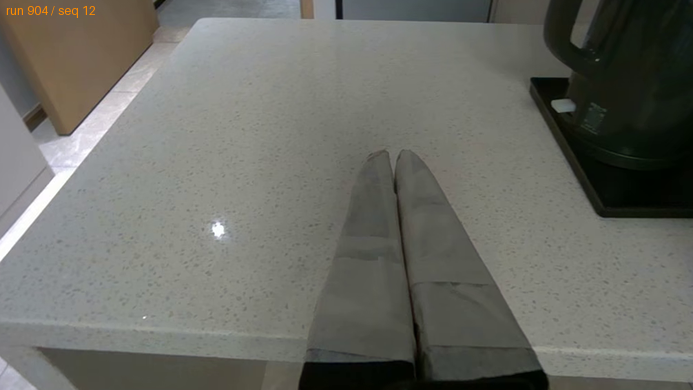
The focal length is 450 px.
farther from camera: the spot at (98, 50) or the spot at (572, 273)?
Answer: spot at (98, 50)
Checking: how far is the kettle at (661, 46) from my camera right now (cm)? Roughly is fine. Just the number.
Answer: 40
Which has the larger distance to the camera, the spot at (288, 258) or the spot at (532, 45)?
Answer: spot at (532, 45)
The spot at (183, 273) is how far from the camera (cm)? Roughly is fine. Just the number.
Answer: 39
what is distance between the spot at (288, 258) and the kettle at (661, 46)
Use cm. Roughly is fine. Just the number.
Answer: 39
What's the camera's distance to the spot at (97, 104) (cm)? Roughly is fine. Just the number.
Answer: 248
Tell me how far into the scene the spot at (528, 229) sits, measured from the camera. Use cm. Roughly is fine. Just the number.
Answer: 42
